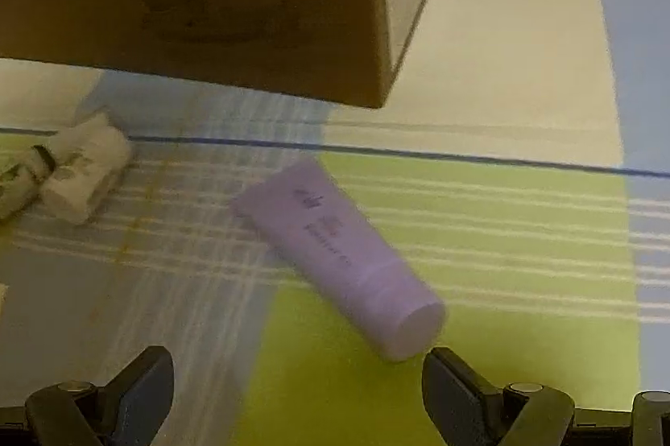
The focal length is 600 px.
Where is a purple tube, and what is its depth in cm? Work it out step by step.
Location: (301, 212)
Endpoints: (317, 288), (375, 229)
Span in pixels = sqrt((375 - 317)^2 + (288 - 229)^2) = 83 px
Real span: about 3.1 cm
Depth = focal length * real span / span in pixels = 600 * 3.1 / 83 = 22.4 cm
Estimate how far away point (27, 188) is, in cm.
28.4
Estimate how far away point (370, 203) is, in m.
0.26
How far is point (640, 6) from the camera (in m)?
0.32
